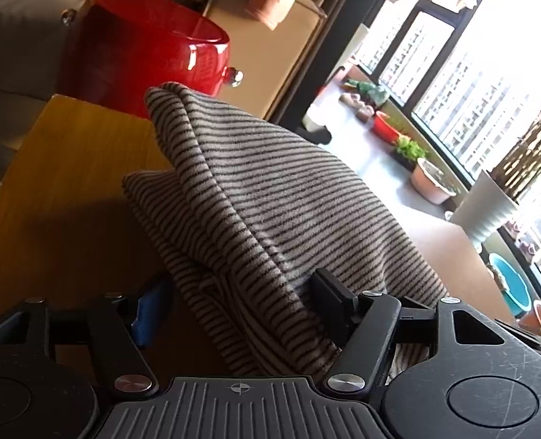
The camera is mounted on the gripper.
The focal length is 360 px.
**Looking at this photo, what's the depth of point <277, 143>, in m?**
roughly 0.194m

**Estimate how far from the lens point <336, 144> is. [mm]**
roughly 2037mm

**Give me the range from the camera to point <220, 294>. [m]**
roughly 0.147m

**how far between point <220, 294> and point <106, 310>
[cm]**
roughly 6.4cm

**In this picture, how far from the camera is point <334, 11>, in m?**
roughly 0.883m

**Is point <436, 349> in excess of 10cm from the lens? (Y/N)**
N

